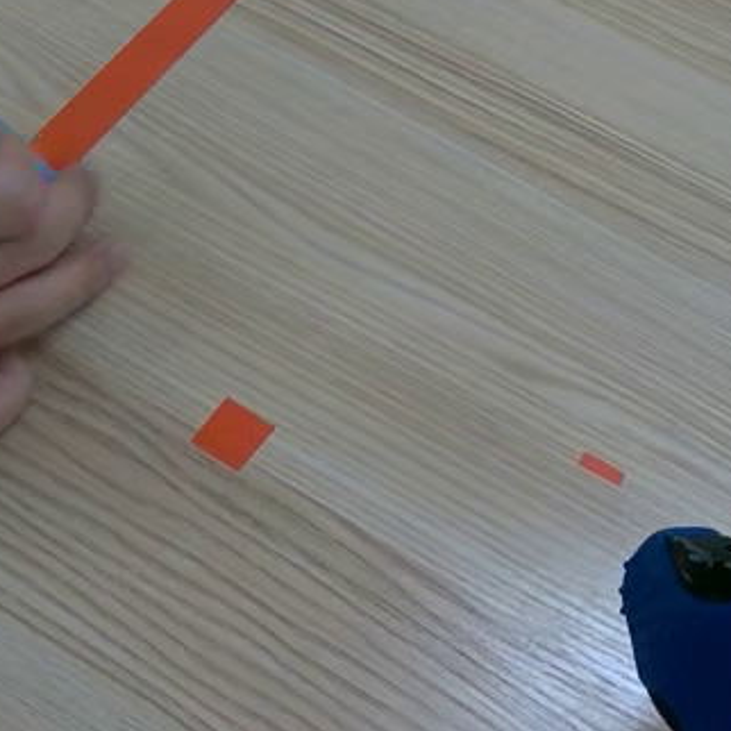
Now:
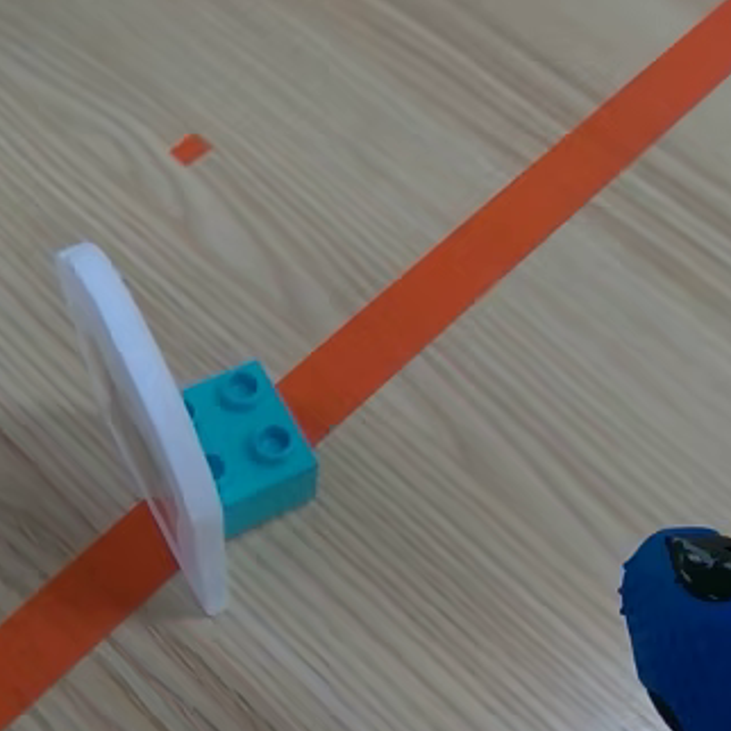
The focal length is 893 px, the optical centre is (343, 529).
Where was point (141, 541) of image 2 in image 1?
out of view
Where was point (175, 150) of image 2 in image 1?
out of view
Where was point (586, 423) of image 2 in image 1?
[250, 144]
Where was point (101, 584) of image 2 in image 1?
out of view
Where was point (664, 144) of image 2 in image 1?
out of view
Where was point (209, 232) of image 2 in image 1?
out of view
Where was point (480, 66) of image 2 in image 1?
out of view
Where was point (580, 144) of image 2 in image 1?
out of view
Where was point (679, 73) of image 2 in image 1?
out of view
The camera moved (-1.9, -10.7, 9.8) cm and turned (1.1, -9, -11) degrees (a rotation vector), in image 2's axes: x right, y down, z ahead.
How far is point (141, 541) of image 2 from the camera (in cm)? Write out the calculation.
Match in image 1: out of view, so can't triangulate
Estimated depth ≈ 21.7 cm
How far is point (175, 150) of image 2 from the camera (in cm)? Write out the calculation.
Match in image 1: out of view, so can't triangulate
Estimated depth ≈ 25.9 cm
